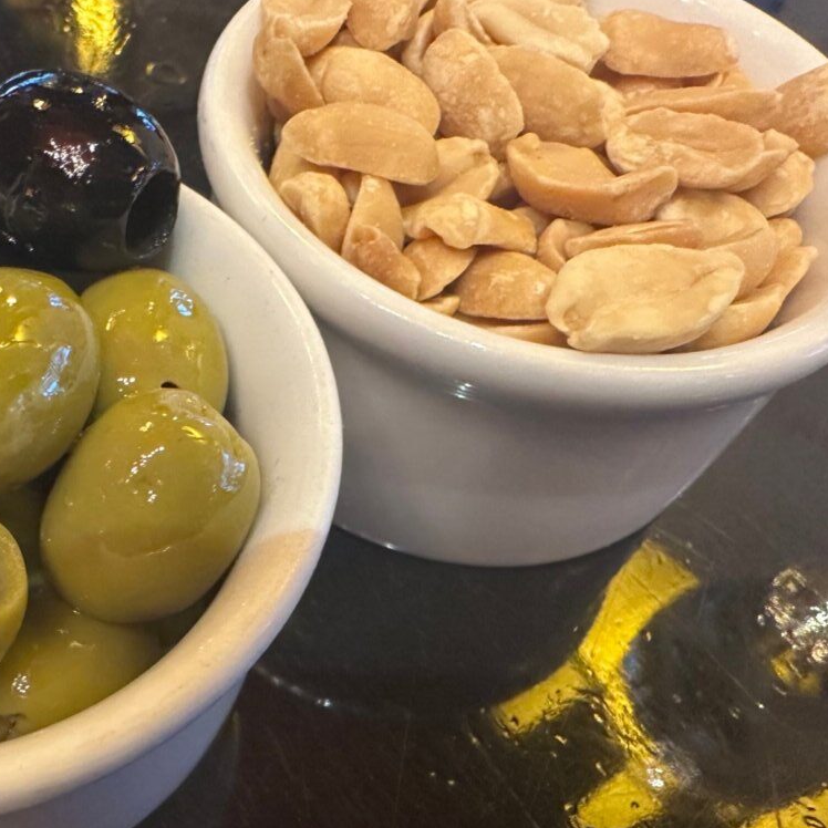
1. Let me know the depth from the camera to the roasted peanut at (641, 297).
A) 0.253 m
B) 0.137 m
B
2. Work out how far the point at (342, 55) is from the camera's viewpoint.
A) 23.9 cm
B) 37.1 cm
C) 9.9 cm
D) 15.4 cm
D
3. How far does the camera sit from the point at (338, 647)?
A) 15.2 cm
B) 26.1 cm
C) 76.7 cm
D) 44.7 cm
A
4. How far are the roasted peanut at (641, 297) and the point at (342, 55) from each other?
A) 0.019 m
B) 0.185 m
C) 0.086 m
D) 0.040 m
D
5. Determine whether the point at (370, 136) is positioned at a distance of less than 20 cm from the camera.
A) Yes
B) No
A
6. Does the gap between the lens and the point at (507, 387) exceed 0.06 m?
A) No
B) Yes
B
